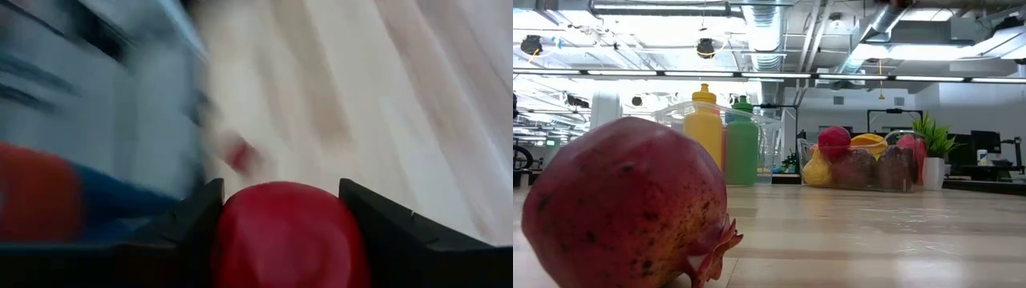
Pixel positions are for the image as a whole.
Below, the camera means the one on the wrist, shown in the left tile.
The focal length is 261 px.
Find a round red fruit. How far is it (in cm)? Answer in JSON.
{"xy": [285, 235], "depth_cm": 7.2}
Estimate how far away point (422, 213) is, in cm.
26.7
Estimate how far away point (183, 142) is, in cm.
47.0
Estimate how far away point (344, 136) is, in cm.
32.6
